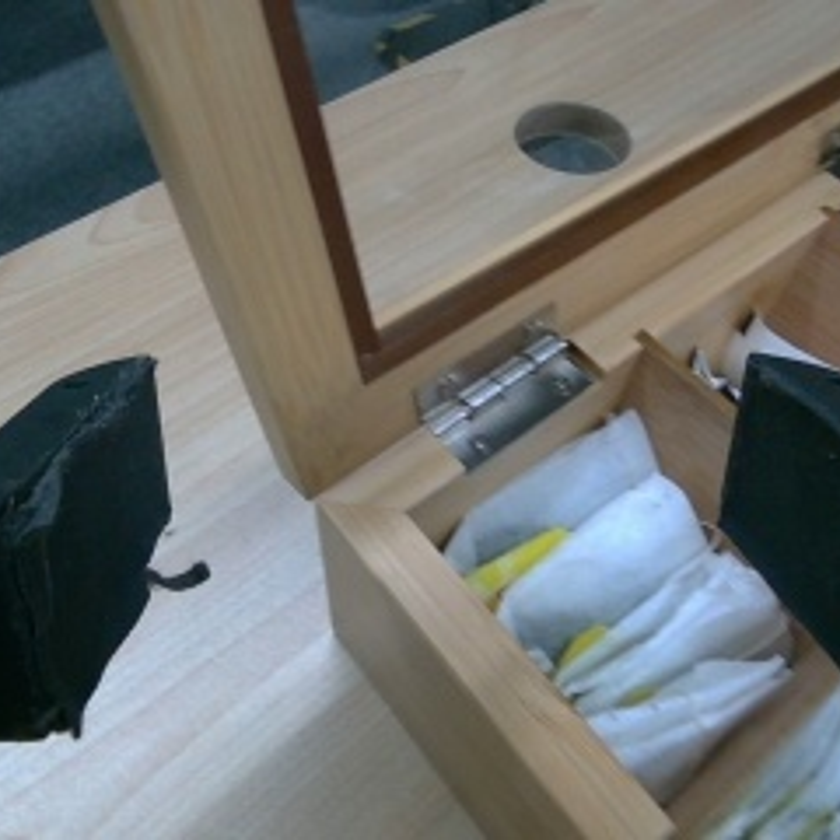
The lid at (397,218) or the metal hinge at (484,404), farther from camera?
the lid
